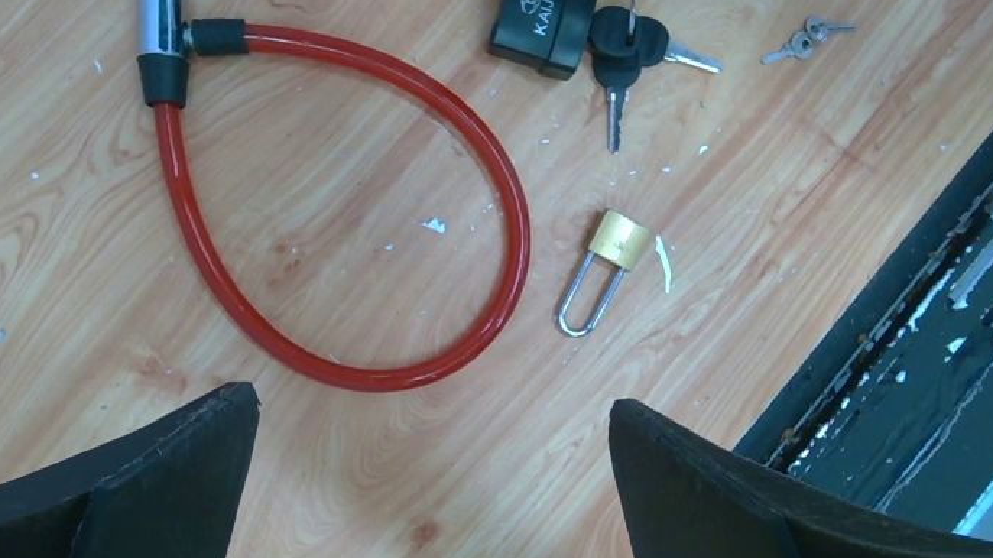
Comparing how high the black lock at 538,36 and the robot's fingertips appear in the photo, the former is higher.
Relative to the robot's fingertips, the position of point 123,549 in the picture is lower.
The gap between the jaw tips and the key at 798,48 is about 36.2 cm.
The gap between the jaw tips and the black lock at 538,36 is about 24.9 cm.
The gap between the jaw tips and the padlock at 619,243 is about 23.3 cm.
